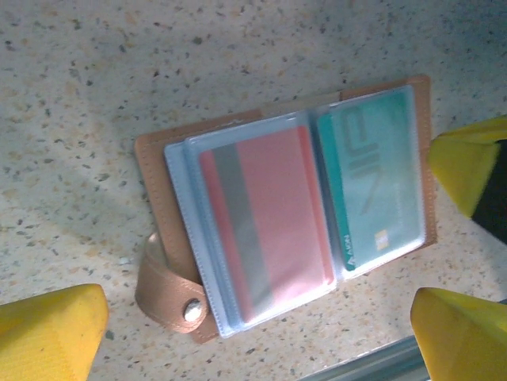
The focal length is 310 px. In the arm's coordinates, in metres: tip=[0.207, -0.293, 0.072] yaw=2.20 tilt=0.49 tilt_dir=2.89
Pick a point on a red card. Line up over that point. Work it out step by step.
Red card: pixel (269, 218)
Going straight down, the gripper lands at: (216, 249)
Error right in the image: about 0.026 m
Error up in the image: about 0.012 m
Image right, in the arm's axes = (cos(yaw), sin(yaw)) = (cos(2.20), sin(2.20)) = (-0.589, 0.808)
Image up, in the arm's axes = (-sin(yaw), cos(yaw)) = (-0.808, -0.589)
Move = error right * image right + error up * image up = 0.026 * (-0.589, 0.808) + 0.012 * (-0.808, -0.589) = (-0.025, 0.014) m
Target = tip + move = (0.207, -0.293) + (-0.025, 0.014) = (0.182, -0.279) m
Length of the move = sqrt((-0.025)^2 + 0.014^2) = 0.029 m
Lined up to begin with (within 0.02 m)? 0.029 >= 0.02, so no
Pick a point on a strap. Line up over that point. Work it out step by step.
Strap: pixel (158, 290)
Going straight down, the gripper lands at: (216, 249)
Error right in the image: about -0.026 m
Error up in the image: about -0.012 m
Image right, in the arm's axes = (cos(yaw), sin(yaw)) = (cos(2.20), sin(2.20)) = (-0.589, 0.808)
Image up, in the arm's axes = (-sin(yaw), cos(yaw)) = (-0.808, -0.589)
Move = error right * image right + error up * image up = -0.026 * (-0.589, 0.808) + (-0.012) * (-0.808, -0.589) = (0.025, -0.014) m
Target = tip + move = (0.207, -0.293) + (0.025, -0.014) = (0.232, -0.307) m
Length of the move = sqrt(0.025^2 + (-0.014)^2) = 0.029 m
Lined up to begin with (within 0.02 m)? 0.029 >= 0.02, so no
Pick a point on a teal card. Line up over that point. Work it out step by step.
Teal card: pixel (372, 186)
Going straight down, the gripper lands at: (216, 249)
Error right in the image: about 0.087 m
Error up in the image: about 0.023 m
Image right, in the arm's axes = (cos(yaw), sin(yaw)) = (cos(2.20), sin(2.20)) = (-0.589, 0.808)
Image up, in the arm's axes = (-sin(yaw), cos(yaw)) = (-0.808, -0.589)
Move = error right * image right + error up * image up = 0.087 * (-0.589, 0.808) + 0.023 * (-0.808, -0.589) = (-0.070, 0.057) m
Target = tip + move = (0.207, -0.293) + (-0.070, 0.057) = (0.137, -0.236) m
Length of the move = sqrt((-0.070)^2 + 0.057^2) = 0.090 m
Lined up to begin with (within 0.02 m)? 0.090 >= 0.02, so no
